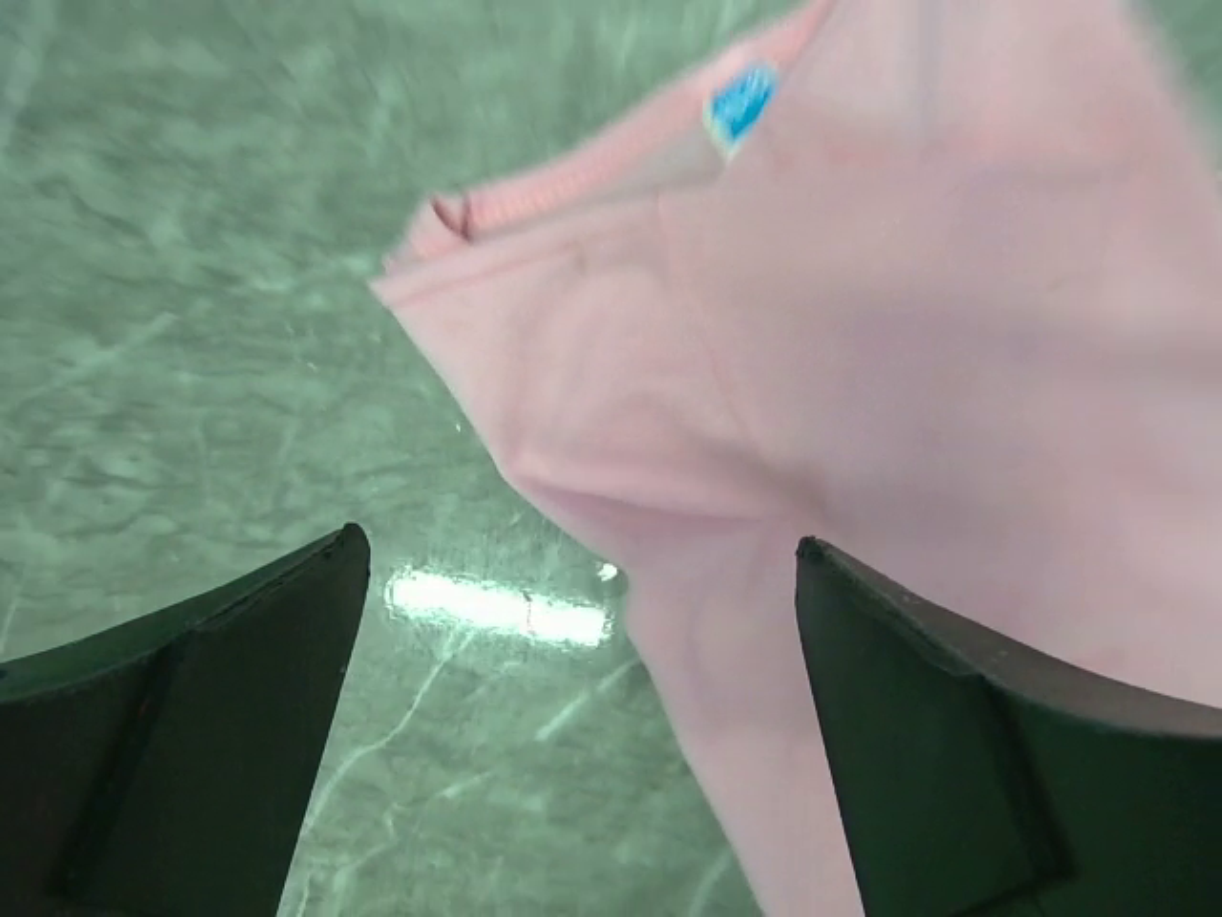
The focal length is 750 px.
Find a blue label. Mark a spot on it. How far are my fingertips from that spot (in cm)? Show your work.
Where the fingertips would meet: pixel (578, 552), depth ≈ 14.9 cm
Blue label: pixel (739, 104), depth ≈ 22.7 cm
Forward = object depth - fingertip depth = 22.7 - 14.9 = 7.8 cm
Right of the fingertips ≈ 4.6 cm
Down from the fingertips ≈ -12.7 cm
Straight-line distance = sqrt(forward^2 + right^2 + down^2) = sqrt(7.8^2 + 4.6^2 + (-12.7)^2) = 15.6 cm
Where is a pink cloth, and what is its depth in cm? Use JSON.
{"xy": [913, 335], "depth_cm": 23.0}
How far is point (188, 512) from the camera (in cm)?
27.0
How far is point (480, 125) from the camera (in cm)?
23.8
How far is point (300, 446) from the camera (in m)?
0.261
